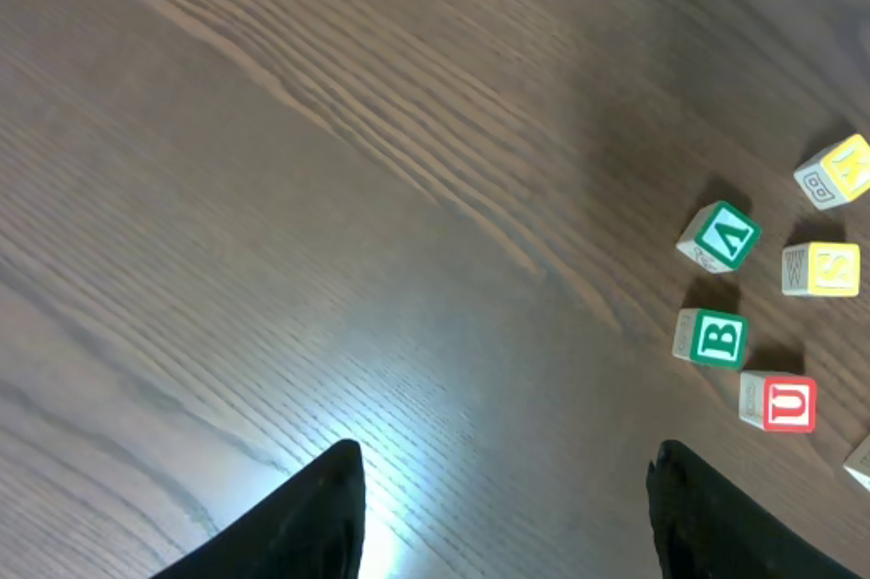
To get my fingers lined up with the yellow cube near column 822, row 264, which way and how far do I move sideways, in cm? Right 18.3 cm.
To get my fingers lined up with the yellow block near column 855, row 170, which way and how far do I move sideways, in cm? Right 20.4 cm.
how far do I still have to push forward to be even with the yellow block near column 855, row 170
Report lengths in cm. Roughly 23.6 cm.
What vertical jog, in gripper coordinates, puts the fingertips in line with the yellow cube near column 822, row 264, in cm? Down 5.4 cm.
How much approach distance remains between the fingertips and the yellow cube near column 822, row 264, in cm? Roughly 21.0 cm.
